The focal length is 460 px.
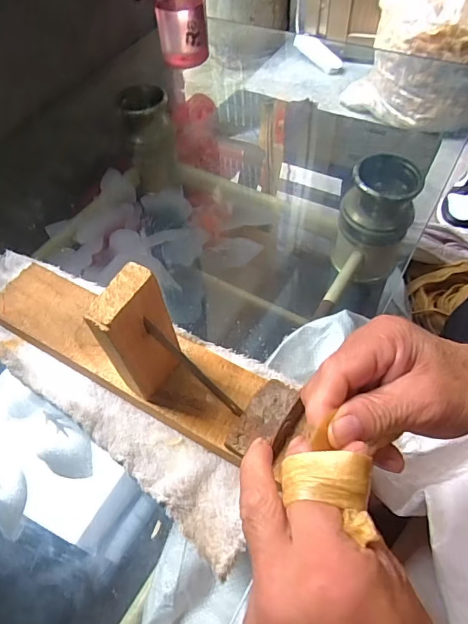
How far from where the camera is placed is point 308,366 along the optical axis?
409mm

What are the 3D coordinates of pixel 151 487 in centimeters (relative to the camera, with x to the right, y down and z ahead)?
(-5.5, 11.6, 30.5)

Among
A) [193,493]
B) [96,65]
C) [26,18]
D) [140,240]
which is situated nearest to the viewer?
[193,493]

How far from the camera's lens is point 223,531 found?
0.957 feet

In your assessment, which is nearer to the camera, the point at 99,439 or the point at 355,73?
the point at 99,439

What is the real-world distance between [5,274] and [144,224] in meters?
0.139

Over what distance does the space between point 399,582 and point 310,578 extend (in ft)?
0.133

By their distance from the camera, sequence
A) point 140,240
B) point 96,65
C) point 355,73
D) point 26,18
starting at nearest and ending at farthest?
point 140,240, point 26,18, point 96,65, point 355,73

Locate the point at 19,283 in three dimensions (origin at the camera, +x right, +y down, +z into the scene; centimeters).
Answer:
(-18.6, -2.5, 38.7)

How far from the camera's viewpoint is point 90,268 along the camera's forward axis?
42.4cm

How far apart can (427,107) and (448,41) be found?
15.7 centimetres

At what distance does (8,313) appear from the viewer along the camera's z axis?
366 millimetres

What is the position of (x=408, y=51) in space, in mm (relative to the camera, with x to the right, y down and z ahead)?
(433, -653, 1159)

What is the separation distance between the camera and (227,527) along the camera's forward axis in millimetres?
293

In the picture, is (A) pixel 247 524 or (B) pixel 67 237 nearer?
(A) pixel 247 524

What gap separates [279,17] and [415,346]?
172.7 cm

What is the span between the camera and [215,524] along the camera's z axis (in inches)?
11.59

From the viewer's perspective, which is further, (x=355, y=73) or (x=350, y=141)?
(x=355, y=73)

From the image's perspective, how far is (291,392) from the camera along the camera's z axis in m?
0.309

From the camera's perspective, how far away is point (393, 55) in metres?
1.193

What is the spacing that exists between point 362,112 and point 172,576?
139.8 centimetres

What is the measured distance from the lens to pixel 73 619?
268 millimetres

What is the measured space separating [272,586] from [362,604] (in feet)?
0.114
